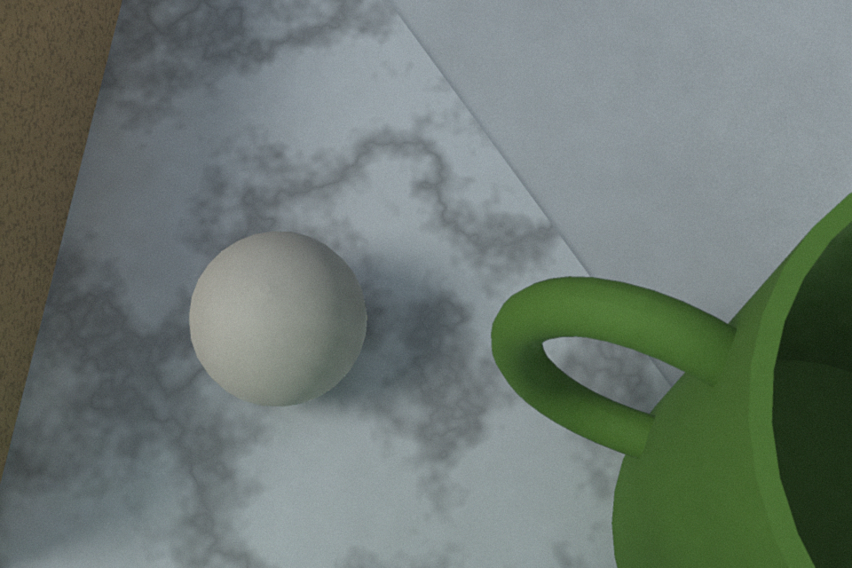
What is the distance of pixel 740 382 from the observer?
5.35 inches

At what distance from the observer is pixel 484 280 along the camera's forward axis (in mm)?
253

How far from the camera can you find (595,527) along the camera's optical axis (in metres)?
0.231

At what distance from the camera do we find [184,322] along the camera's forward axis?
0.250 metres

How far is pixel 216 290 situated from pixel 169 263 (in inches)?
1.88

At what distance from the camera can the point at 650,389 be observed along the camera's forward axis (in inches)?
9.55

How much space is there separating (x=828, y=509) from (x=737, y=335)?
0.102 metres

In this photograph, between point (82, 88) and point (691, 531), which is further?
point (82, 88)

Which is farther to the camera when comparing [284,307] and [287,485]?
[287,485]

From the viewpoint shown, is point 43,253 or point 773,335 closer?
point 773,335

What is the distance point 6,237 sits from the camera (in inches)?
8.94

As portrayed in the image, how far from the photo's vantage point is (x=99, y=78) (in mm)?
272

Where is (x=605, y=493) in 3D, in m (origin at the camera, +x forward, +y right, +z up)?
(0.234, 0.042, -0.049)

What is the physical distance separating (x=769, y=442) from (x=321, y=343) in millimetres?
108

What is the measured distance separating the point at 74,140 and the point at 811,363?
194 mm

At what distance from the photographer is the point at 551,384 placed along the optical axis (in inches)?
7.99

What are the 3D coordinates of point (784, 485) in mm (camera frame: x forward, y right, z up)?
(230, 83, -47)
